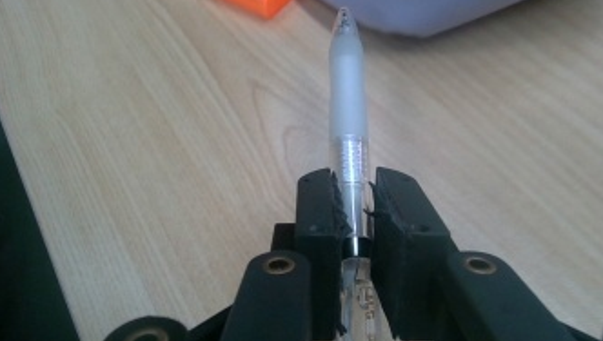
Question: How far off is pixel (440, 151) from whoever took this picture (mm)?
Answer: 148 mm

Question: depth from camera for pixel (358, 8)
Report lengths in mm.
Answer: 168 mm

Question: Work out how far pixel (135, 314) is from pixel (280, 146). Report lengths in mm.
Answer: 78 mm

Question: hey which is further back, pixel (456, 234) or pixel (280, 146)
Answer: pixel (280, 146)

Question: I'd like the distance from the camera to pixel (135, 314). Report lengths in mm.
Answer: 129 mm

